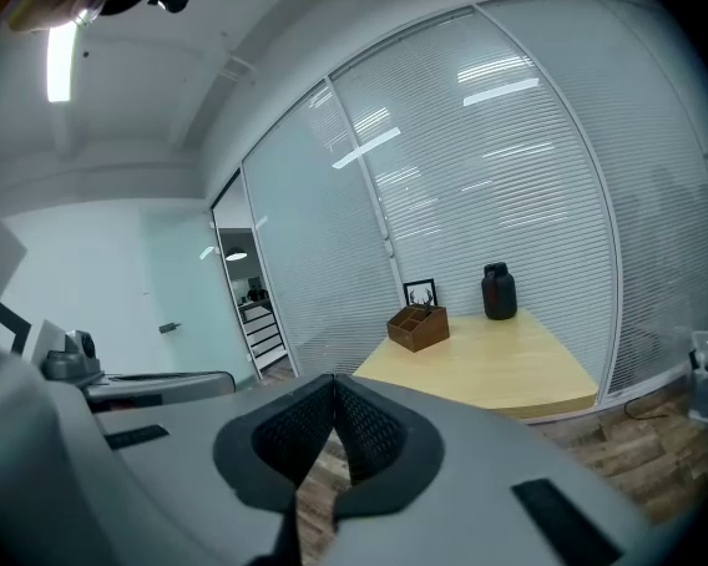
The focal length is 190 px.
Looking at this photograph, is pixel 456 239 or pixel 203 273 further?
pixel 203 273

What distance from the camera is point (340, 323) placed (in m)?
1.249

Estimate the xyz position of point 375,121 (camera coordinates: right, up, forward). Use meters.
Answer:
(0.141, 0.920, 0.883)

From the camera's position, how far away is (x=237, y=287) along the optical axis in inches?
98.02

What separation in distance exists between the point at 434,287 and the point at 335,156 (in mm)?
964

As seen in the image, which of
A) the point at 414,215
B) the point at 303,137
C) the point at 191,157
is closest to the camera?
the point at 414,215

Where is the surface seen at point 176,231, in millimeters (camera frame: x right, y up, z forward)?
(-2135, 638, 1676)

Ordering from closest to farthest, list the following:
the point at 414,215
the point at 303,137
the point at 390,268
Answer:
the point at 414,215 < the point at 390,268 < the point at 303,137

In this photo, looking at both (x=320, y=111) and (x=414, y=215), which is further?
(x=320, y=111)

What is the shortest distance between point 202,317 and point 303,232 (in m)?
1.646

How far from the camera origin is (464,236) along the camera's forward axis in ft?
2.654

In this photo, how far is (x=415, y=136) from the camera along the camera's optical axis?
81.0 cm

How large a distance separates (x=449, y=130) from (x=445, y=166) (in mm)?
195

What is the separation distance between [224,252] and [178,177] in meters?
1.319

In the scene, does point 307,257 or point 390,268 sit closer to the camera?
point 390,268

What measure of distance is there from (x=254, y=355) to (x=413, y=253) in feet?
7.707

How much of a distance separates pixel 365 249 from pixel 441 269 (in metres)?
0.426

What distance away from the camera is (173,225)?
1655mm

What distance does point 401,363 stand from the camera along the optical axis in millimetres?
563

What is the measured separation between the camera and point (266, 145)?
1.325 m

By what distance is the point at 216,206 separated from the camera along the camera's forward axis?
2052 mm

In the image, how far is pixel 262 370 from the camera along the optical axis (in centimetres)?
221.9

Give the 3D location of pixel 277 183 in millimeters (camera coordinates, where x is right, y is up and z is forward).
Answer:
(-599, 794, 1321)
